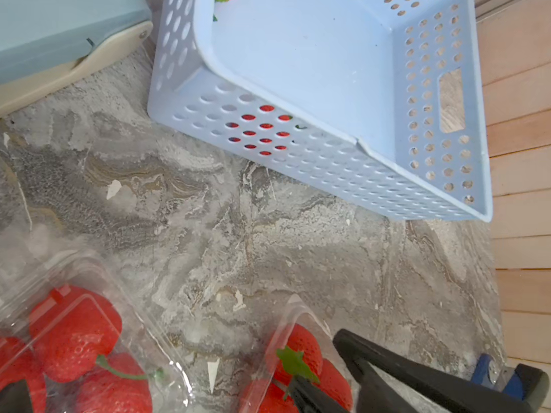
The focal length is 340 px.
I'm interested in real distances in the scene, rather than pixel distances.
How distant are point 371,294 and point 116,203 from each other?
0.272 meters

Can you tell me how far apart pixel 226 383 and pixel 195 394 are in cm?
2.5

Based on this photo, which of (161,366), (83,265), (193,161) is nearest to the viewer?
(83,265)

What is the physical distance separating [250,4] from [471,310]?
46.7 centimetres

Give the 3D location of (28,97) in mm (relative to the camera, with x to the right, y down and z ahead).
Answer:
(-127, -53, 149)

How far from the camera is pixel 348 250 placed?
1.147 feet

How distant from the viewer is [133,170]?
0.197 metres

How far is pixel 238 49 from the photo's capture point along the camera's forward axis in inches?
10.73

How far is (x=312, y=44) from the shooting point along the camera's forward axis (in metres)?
0.345

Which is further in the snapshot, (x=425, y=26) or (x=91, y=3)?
(x=425, y=26)

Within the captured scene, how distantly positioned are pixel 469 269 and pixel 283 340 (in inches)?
15.31

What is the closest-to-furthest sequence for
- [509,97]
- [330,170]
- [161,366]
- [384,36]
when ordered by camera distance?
[161,366]
[330,170]
[384,36]
[509,97]

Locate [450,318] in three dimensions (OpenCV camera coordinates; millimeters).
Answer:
(205, 129, 486)

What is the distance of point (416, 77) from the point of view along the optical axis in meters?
0.423

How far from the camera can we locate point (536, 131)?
0.678 metres

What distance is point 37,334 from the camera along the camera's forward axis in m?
0.122

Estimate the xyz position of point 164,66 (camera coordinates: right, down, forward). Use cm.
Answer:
(-6.7, -7.8, 19.1)

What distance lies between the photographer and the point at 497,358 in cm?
57.7

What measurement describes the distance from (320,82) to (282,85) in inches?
2.21

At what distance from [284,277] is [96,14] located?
0.216 metres

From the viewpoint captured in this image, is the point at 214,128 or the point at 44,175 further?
the point at 214,128

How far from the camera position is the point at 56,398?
0.124 meters

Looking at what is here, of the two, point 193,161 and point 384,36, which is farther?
point 384,36
